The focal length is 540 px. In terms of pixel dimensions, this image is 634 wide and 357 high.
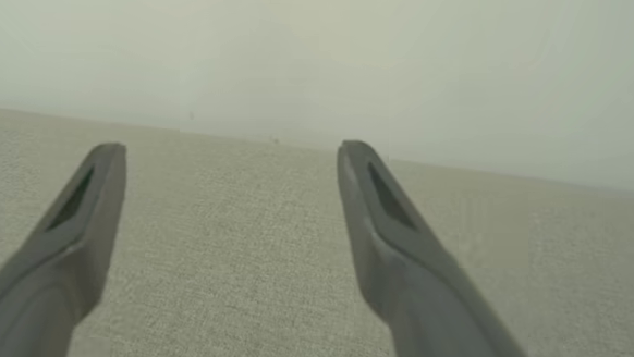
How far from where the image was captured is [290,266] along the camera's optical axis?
296 millimetres

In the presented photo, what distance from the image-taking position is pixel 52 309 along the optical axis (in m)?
0.073

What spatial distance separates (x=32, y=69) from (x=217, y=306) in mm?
509

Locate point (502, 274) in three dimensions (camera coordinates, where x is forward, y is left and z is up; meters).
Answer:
(0.305, -0.096, -0.049)

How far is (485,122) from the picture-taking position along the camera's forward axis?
54.9 cm

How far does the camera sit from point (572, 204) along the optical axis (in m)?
0.379

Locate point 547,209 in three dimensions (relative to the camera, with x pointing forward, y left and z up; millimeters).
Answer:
(368, -146, -18)

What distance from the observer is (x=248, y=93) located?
0.582 metres

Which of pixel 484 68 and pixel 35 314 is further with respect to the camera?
pixel 484 68

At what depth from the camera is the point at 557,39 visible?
49.3 centimetres

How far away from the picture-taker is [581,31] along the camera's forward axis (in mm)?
485

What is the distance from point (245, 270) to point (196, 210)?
0.063m

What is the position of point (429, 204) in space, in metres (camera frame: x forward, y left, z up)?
(0.363, -0.071, -0.015)

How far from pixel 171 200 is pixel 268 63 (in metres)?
0.260

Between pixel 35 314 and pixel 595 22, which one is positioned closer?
pixel 35 314

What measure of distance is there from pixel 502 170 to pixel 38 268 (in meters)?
0.547

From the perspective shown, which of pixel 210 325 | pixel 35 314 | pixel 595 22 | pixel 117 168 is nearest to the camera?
pixel 35 314

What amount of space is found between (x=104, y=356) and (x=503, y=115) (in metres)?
0.432

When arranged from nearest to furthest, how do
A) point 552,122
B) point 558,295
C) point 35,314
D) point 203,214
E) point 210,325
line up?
point 35,314 < point 210,325 < point 558,295 < point 203,214 < point 552,122

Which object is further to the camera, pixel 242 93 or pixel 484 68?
pixel 242 93

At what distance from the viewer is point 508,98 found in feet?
1.742

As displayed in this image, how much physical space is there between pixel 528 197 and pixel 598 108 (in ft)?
0.650

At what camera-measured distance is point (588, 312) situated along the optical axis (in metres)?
0.286
